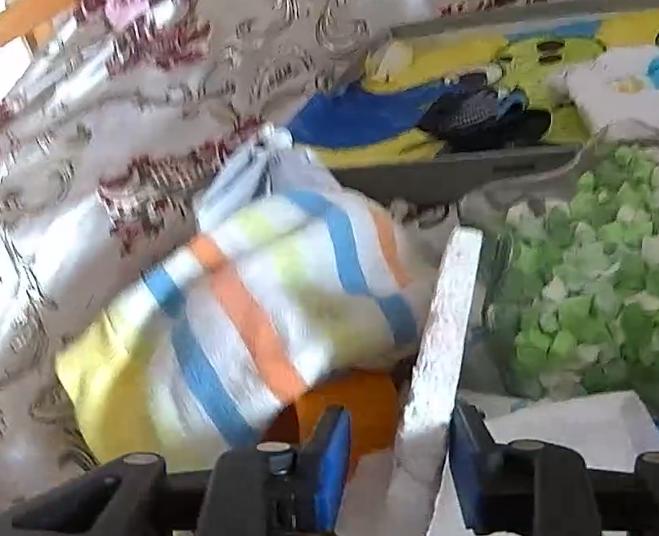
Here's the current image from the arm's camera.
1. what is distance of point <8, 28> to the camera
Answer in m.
Point <8, 28> appears at a camera distance of 0.717 m.
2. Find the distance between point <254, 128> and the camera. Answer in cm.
The camera sees point <254, 128> at a depth of 52.4 cm.
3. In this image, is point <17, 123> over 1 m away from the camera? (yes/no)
no
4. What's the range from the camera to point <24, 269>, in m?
The camera sees point <24, 269> at a depth of 0.393 m.
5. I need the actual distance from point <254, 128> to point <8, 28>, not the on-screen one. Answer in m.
The direct distance between point <254, 128> and point <8, 28> works out to 0.481 m.
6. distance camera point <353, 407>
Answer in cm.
Looking through the camera, point <353, 407> is about 18.7 cm away.
